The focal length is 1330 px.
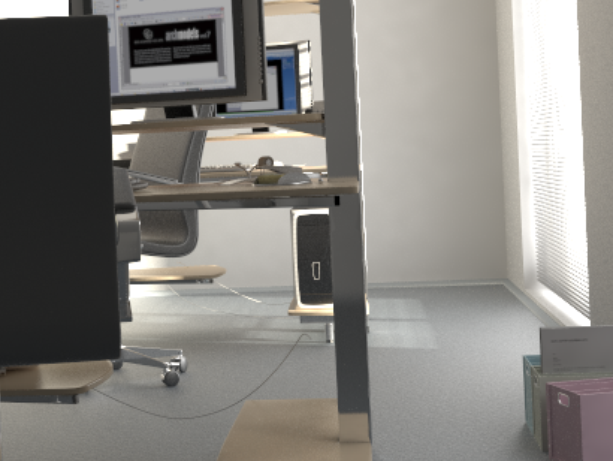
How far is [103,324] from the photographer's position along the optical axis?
2.27 meters

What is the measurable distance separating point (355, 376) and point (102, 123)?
109 cm

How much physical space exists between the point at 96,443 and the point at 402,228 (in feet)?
13.6

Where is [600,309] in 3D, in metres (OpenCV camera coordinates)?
(0.99, 0.27, 4.66)

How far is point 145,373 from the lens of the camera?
497cm

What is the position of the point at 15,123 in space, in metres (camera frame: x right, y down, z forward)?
(-0.48, -0.18, 2.17)

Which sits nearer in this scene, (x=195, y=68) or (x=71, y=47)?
(x=71, y=47)

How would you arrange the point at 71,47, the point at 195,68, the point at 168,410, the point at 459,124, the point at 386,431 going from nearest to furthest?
the point at 71,47
the point at 195,68
the point at 386,431
the point at 168,410
the point at 459,124

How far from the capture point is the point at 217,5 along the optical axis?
10.7ft

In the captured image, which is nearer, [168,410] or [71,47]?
[71,47]

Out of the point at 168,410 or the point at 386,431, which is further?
the point at 168,410

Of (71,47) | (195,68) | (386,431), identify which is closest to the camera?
(71,47)

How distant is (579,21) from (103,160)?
9.62ft

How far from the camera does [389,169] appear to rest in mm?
7681

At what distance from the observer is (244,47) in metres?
3.26

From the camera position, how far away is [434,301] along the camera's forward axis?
694cm

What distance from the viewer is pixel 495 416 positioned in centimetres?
398

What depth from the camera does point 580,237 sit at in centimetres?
545

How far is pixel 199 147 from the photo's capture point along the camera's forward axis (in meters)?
4.73

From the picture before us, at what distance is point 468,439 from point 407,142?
13.5 feet

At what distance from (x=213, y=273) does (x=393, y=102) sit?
216 cm

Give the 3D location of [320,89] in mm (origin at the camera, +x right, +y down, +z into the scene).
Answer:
(79, -815, 7667)

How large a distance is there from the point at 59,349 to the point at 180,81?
1187 millimetres
